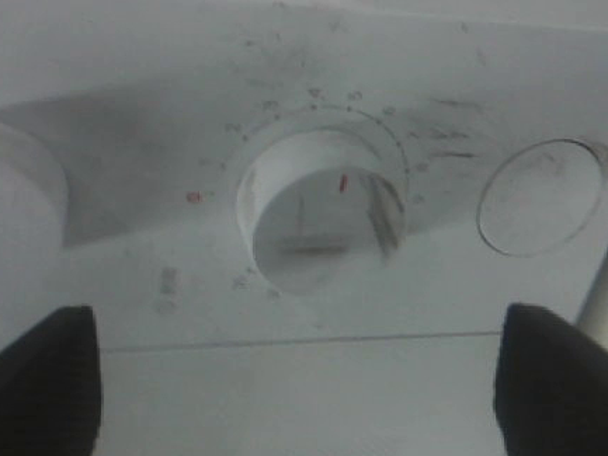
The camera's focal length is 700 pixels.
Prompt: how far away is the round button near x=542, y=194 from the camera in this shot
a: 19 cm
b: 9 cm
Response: a

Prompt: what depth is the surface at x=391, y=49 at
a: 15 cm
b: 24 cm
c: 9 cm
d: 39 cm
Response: a

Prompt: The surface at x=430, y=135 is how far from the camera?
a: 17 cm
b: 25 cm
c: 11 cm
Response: a

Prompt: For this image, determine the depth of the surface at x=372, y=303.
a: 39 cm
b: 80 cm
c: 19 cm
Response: c

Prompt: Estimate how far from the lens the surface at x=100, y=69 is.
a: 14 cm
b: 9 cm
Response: a

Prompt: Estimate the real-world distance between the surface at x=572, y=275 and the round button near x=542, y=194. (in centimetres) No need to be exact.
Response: 3 cm

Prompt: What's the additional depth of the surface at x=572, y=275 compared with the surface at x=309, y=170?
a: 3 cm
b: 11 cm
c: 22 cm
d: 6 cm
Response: d

